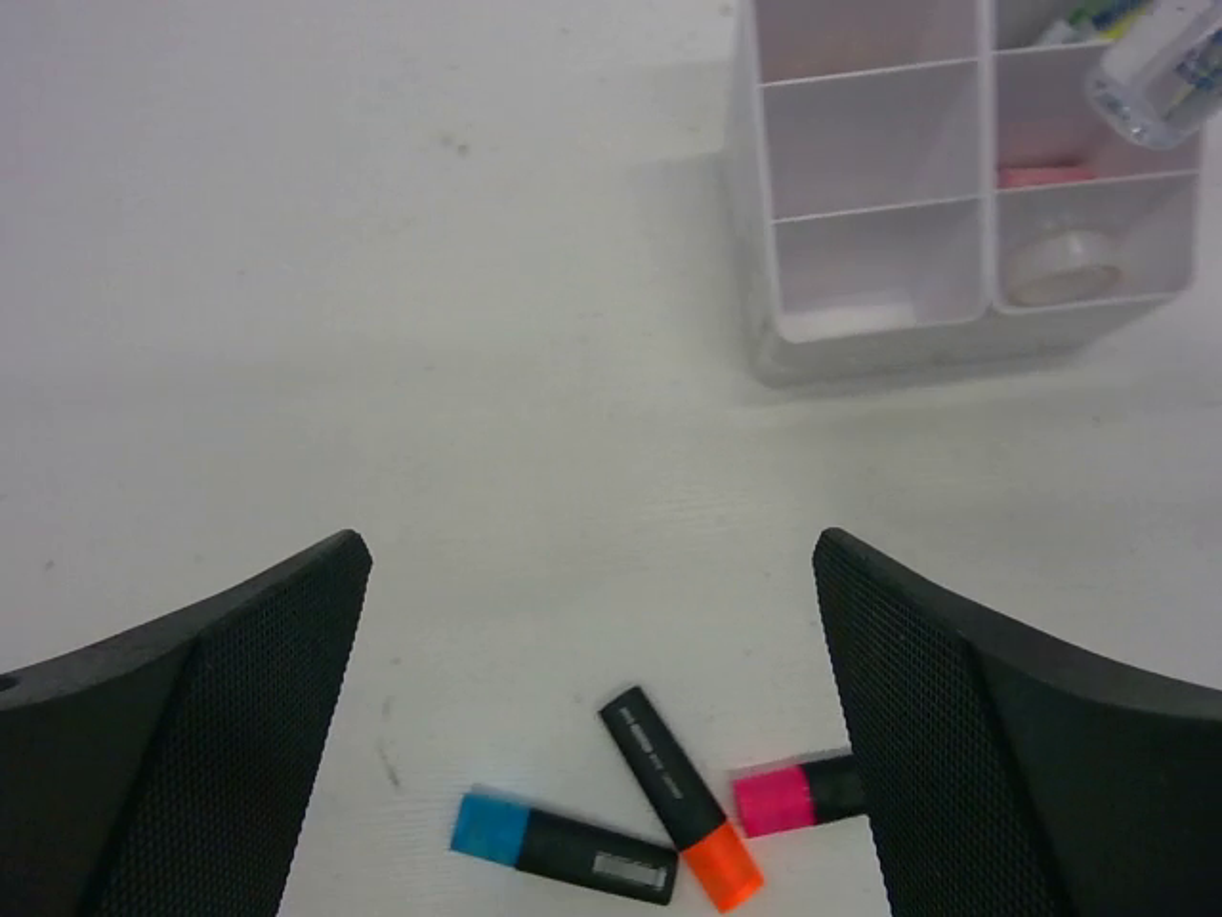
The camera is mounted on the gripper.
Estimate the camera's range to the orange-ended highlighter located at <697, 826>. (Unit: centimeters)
33.6
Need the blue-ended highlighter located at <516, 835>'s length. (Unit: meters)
0.103
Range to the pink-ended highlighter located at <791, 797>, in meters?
0.340
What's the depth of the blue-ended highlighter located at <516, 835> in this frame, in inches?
13.3
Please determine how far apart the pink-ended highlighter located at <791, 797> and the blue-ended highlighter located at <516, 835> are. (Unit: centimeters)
12.7
